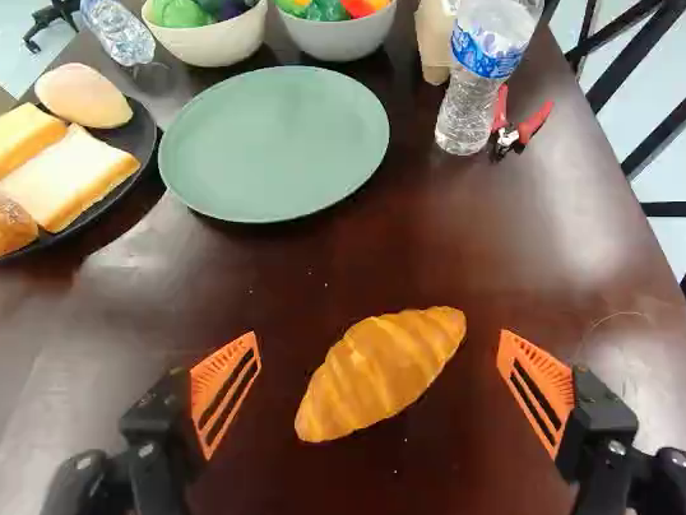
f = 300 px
> Is the point at x=557, y=465 in excess of 17 centimeters from the lens?
No
> Is the point at x=315, y=305 in excess of 60 centimeters from the lens?
No
> Is the point at x=597, y=460 in excess of 5.1 centimeters from the lens?
Yes
> Is the point at x=459, y=219 in excess of 72 centimeters from the lens?
No
> Is the point at x=532, y=190 in excess of 20 centimeters from the lens?
Yes
